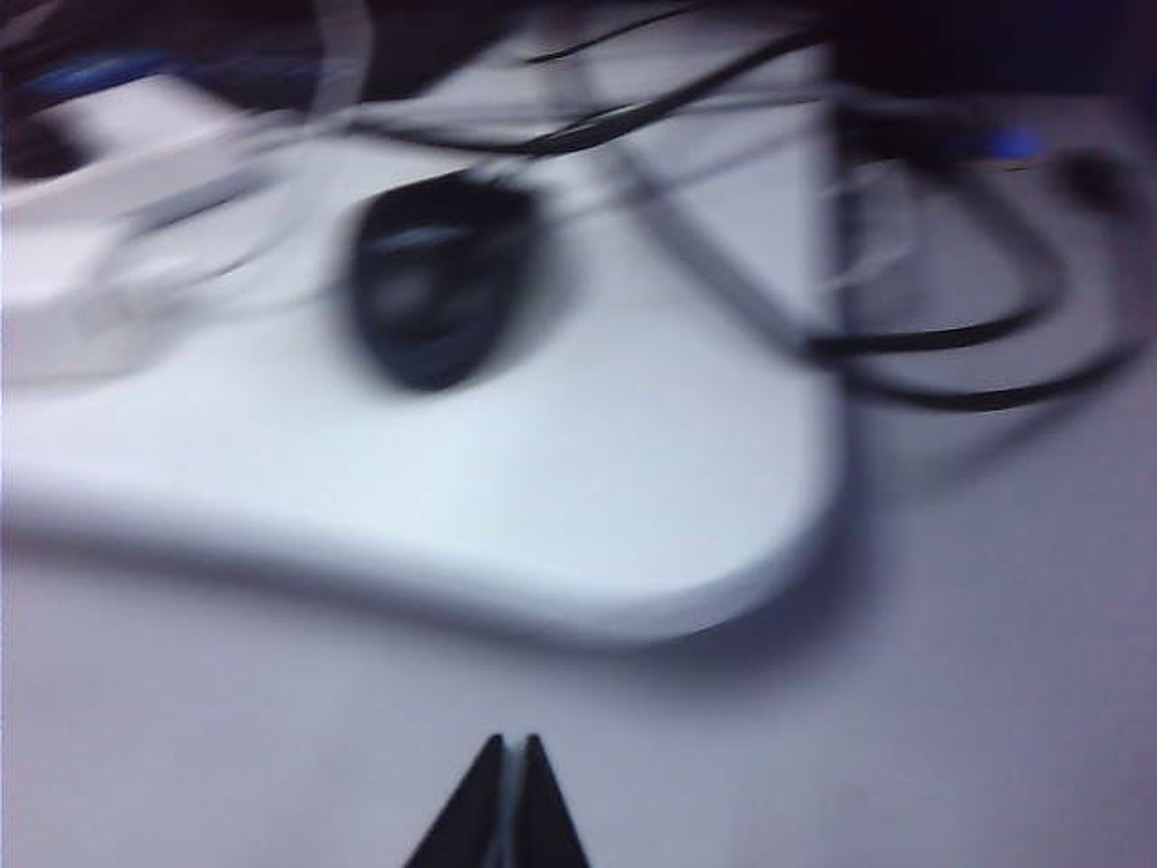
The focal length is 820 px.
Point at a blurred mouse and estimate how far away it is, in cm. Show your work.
Pixel: (440, 281)
Edge pixels: (349, 250), (519, 307)
Span in pixels = √((519 − 349)² + (307 − 250)²) = 179 px
Physical span ≈ 5.2 cm
Distance = focal length × physical span ÷ span in pixels = 820 × 5.2 ÷ 179 = 23.8 cm
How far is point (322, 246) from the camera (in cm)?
32.0
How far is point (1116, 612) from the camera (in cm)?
24.2
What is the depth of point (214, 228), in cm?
33.8
